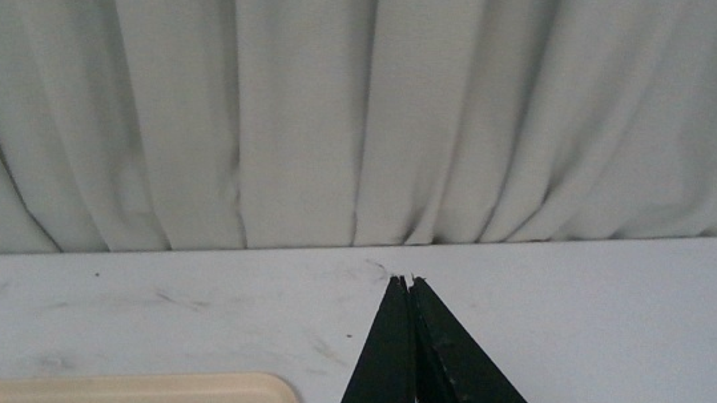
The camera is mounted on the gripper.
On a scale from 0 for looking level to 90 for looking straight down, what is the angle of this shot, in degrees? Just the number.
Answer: 35
